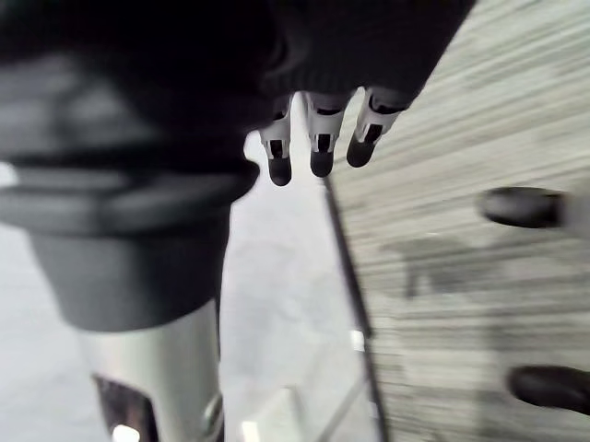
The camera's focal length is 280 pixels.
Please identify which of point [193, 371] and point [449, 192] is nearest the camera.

point [193, 371]

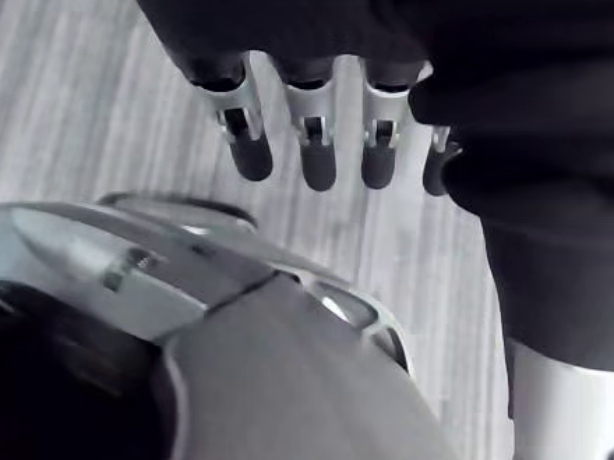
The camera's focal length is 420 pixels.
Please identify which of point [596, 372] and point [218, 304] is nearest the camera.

point [596, 372]

